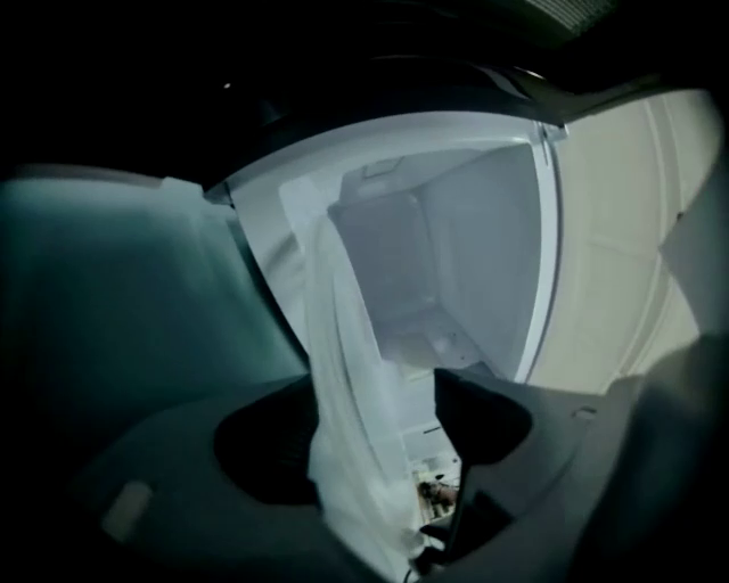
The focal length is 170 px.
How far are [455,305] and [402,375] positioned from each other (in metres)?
0.168

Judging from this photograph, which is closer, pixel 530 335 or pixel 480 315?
pixel 530 335

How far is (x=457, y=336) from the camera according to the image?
1.001 ft

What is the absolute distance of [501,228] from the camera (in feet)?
0.477

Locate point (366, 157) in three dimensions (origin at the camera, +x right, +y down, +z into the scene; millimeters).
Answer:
(-4, -74, 84)

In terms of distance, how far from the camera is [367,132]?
6.9cm

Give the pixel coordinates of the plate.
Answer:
[341, 375]

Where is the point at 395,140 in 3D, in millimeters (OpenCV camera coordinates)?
(12, -81, 77)

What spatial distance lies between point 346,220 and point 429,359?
30.7 cm

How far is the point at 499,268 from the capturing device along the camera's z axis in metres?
0.169

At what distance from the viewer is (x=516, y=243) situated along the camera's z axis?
13.2 cm

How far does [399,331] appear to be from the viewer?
37.6 centimetres

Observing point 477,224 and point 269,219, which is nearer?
point 269,219

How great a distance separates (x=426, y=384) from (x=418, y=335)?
0.377 ft

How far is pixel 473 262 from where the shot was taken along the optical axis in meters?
0.220

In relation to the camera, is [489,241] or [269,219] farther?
[489,241]

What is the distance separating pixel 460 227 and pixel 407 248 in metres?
0.150

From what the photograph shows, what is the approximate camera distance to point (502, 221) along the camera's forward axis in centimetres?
14.0
